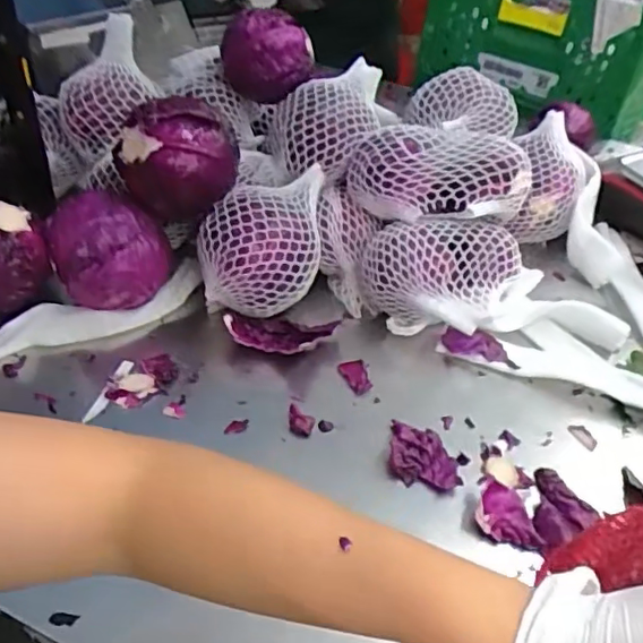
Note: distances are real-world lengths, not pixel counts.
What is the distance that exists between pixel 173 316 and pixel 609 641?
0.61 metres

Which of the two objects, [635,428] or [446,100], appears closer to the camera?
[635,428]

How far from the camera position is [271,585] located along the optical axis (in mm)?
312

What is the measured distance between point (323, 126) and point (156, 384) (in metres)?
0.39

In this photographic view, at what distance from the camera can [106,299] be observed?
0.70 meters

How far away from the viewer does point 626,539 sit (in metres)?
0.31

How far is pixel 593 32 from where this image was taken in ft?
4.31

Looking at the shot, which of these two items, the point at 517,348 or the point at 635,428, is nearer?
the point at 635,428

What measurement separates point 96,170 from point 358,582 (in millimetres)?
715

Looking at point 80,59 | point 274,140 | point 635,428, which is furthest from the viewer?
point 80,59

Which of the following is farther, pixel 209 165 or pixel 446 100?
pixel 446 100

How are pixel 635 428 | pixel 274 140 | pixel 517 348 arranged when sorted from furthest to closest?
1. pixel 274 140
2. pixel 517 348
3. pixel 635 428

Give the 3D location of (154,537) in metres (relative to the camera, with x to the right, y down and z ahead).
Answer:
(-0.083, 0.107, 0.325)

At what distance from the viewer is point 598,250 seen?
0.90 metres

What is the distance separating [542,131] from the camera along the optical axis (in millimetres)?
932

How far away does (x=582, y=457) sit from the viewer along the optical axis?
662 mm

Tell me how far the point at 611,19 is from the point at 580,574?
128.4 centimetres

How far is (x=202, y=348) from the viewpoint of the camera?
76.2cm

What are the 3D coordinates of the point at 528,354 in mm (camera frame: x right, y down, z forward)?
(240, 39, 759)

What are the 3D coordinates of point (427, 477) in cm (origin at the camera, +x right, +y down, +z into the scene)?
(9.9, 14.6, 61.2)

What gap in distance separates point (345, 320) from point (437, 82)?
1.262 ft

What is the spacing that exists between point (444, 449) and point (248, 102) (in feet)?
1.82

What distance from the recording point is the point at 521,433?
665 millimetres
